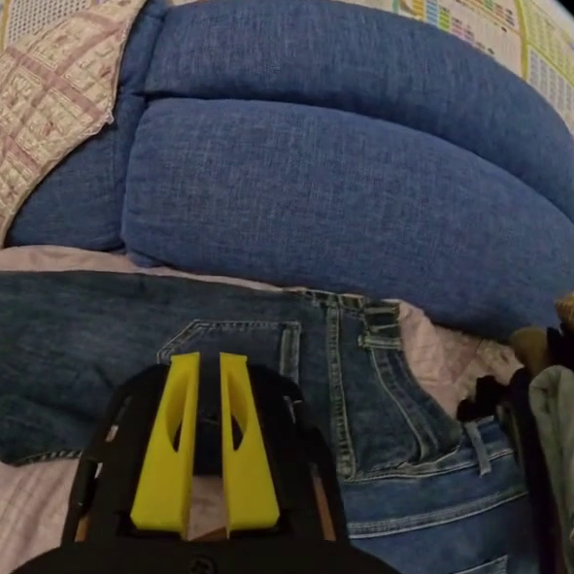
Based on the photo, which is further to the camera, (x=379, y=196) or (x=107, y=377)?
(x=379, y=196)

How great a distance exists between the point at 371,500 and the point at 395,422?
0.418 ft

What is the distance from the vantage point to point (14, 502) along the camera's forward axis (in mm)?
144

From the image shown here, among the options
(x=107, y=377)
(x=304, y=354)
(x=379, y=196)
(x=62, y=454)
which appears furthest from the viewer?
(x=379, y=196)

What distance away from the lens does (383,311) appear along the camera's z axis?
0.530 meters

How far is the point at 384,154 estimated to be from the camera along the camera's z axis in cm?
52.7

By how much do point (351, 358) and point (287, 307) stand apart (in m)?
0.156

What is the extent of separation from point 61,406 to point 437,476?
22.03 inches

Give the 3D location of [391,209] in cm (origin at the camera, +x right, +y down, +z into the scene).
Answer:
(20.6, -15.6, 52.7)

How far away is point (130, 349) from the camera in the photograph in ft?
1.279

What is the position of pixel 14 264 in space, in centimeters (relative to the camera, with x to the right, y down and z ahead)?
(-73.8, -12.3, 51.7)

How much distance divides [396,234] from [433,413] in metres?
0.331

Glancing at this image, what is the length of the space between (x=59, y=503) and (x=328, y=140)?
739mm

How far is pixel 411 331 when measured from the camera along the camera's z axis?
52.1 centimetres

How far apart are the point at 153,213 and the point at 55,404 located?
42.9cm

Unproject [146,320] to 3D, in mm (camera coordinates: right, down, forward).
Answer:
(-257, 52, 452)

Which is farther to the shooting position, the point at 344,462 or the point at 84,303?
the point at 84,303

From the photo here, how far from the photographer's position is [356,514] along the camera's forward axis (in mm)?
230

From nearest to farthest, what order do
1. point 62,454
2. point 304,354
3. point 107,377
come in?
point 62,454, point 107,377, point 304,354

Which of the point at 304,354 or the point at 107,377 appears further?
the point at 304,354

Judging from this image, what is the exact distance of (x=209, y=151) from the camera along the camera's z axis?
1.682ft

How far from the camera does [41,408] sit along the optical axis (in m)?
0.245

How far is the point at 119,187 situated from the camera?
1.924ft
